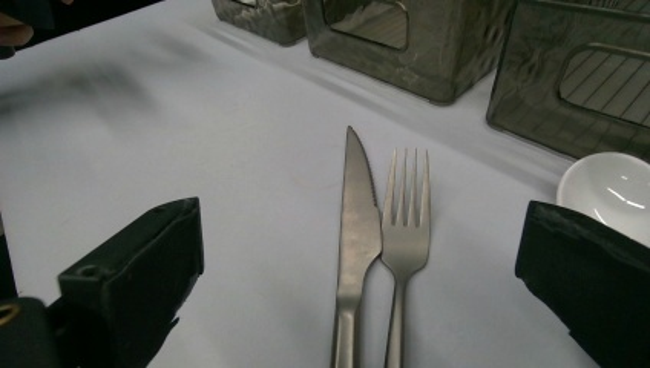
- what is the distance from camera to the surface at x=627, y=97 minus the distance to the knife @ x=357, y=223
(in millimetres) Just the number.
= 38
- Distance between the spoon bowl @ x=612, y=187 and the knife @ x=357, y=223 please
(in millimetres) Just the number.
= 119
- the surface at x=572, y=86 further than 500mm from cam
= No.
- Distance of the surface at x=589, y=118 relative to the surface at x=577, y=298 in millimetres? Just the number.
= 127
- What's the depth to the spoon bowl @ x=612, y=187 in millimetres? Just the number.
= 153
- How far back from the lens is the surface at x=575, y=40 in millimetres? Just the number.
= 149
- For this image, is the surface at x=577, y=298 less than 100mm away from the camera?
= Yes.
